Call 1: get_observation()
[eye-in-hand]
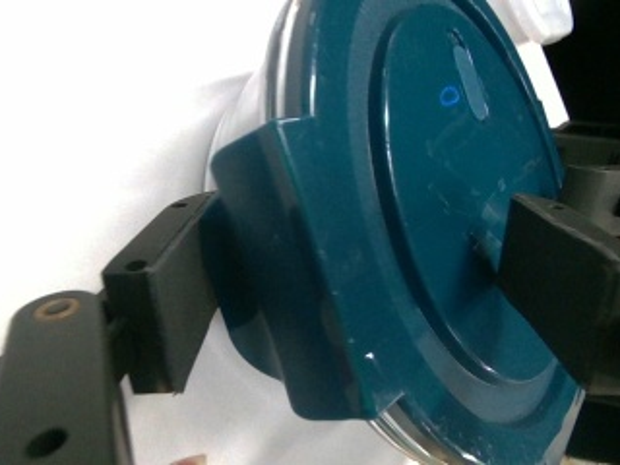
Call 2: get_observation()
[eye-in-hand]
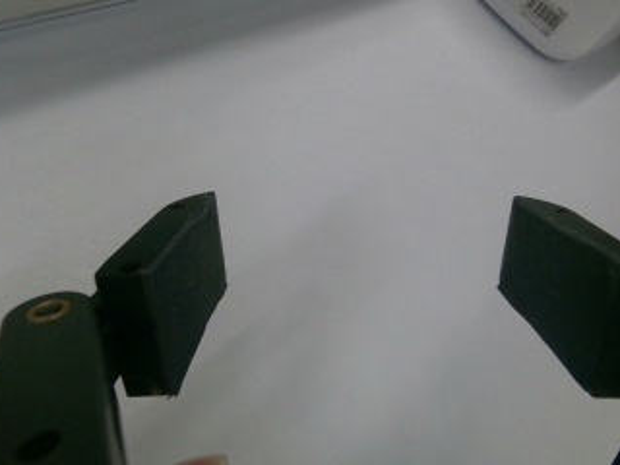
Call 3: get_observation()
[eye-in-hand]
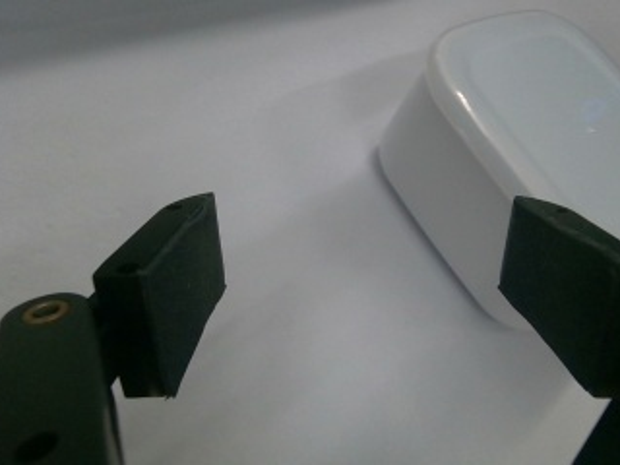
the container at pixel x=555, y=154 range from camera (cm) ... 15
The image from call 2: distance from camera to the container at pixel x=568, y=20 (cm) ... 25
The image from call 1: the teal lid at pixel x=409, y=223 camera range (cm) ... 8
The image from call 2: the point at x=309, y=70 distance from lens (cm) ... 22
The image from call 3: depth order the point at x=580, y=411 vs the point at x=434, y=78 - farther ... point at x=580, y=411
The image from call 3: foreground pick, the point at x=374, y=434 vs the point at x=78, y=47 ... point at x=374, y=434
